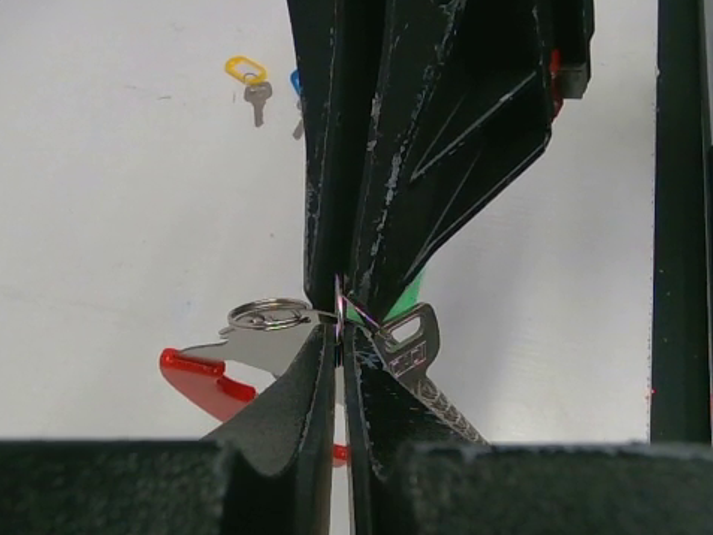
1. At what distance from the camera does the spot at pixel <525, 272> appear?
38.9 centimeters
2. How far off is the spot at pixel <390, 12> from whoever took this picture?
13.0 centimeters
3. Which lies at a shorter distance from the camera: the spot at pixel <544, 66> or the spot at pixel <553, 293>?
the spot at pixel <544, 66>
